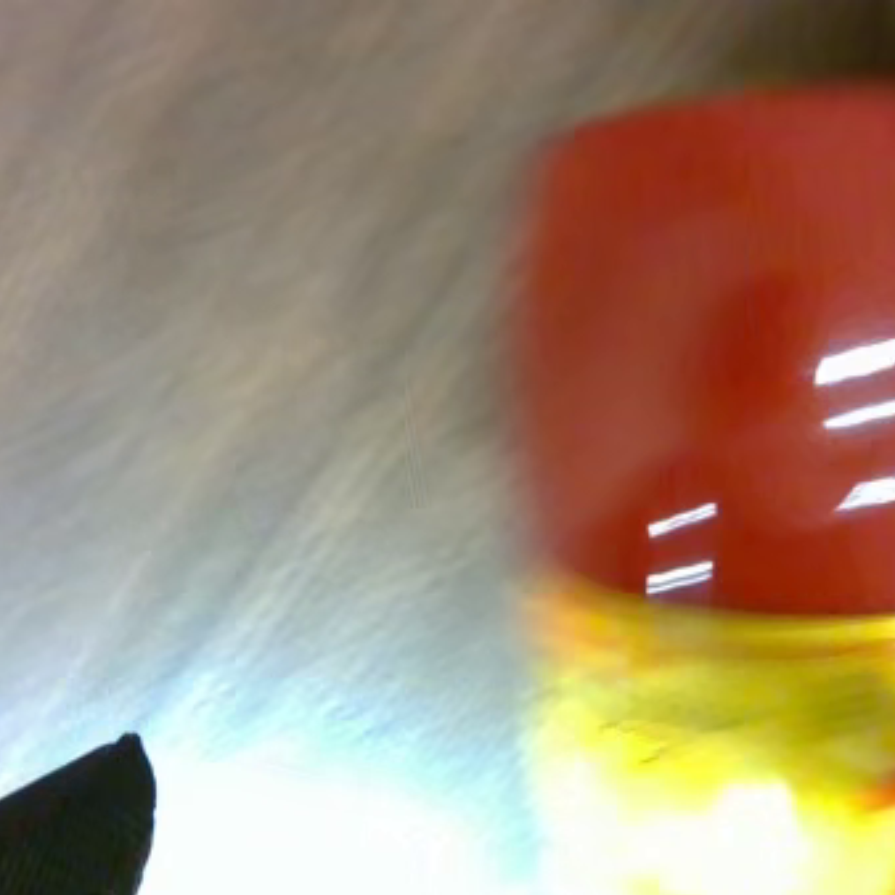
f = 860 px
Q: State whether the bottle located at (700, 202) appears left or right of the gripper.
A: right
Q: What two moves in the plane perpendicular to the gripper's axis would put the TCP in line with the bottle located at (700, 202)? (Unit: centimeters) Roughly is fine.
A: right by 2 cm, then up by 6 cm
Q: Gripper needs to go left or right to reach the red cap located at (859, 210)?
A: right
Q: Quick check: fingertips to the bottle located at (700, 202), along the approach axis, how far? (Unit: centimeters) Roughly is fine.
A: 6 cm
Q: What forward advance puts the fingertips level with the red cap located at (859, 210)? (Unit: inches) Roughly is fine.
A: 2 in
